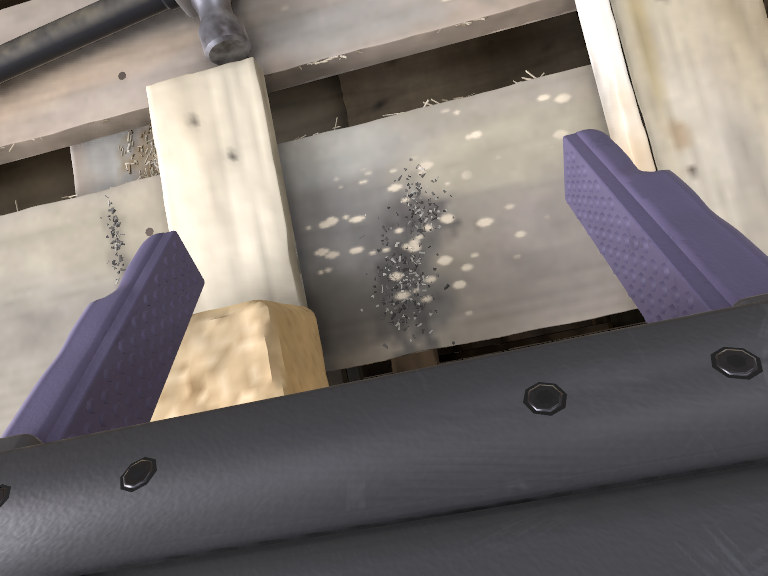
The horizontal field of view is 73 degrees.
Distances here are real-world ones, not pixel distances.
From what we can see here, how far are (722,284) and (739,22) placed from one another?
0.282 meters

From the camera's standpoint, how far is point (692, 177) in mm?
279

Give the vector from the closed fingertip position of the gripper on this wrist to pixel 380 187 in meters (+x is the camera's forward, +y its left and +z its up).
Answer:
(0.172, -0.002, 0.041)

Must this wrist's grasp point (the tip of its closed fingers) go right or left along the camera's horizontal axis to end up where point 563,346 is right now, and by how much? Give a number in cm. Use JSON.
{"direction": "right", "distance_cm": 2.6}

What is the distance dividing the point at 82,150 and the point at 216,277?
0.527 feet

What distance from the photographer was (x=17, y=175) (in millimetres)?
521

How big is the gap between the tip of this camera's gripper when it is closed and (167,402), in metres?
0.141

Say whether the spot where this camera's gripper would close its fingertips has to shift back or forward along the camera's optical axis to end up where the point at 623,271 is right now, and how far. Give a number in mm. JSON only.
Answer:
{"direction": "back", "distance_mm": 38}

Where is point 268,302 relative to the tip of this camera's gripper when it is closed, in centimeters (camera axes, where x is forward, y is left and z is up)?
(8.7, 4.9, -2.8)

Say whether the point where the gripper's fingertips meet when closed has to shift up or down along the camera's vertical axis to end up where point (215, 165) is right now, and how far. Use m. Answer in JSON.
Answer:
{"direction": "up", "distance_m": 0.054}

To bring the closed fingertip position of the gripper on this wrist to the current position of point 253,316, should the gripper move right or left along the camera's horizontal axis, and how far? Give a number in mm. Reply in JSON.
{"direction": "left", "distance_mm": 53}

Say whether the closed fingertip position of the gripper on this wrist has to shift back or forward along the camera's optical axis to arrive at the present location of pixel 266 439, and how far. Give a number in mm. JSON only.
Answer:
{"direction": "back", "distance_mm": 87}

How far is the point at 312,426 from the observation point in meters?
0.064

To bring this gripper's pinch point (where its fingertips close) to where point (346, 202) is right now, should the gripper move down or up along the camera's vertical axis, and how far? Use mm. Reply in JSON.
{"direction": "up", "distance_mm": 32}

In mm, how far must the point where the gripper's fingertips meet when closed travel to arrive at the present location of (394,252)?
168

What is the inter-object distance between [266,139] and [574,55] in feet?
0.914

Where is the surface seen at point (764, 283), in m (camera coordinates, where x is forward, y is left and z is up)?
(0.081, -0.059, 0.001)

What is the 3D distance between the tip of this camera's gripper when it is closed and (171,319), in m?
0.061

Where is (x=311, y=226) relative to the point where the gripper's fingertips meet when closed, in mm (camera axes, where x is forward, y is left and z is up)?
(175, 41, 17)

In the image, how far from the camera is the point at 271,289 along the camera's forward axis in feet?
1.021
